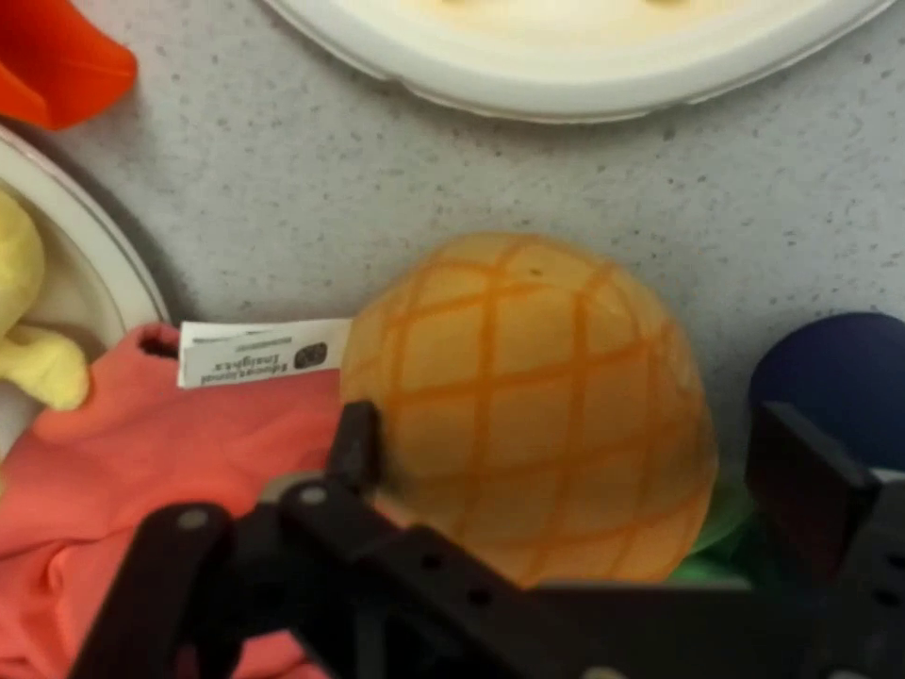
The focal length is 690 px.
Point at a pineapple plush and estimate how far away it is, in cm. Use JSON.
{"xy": [528, 377], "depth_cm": 14.2}
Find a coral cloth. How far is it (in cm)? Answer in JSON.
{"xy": [127, 462], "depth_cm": 21.8}
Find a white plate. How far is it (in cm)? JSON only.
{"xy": [94, 231], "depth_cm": 17.3}
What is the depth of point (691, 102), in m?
0.15
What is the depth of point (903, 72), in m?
0.16
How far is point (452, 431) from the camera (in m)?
0.14
